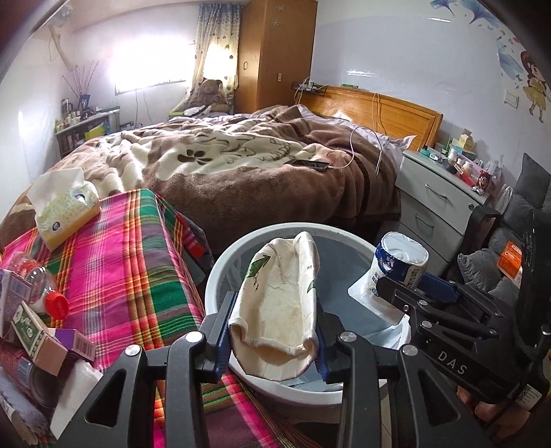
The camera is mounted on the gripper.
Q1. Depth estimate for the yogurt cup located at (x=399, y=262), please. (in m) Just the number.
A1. 0.139

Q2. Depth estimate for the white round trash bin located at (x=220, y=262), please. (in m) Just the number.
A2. 0.230

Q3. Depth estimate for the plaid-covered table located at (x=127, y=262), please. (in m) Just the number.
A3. 0.215

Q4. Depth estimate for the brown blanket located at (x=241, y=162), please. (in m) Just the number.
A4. 0.658

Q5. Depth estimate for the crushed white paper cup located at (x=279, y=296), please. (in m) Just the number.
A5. 0.107

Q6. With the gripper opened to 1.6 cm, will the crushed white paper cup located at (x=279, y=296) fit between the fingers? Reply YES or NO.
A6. NO

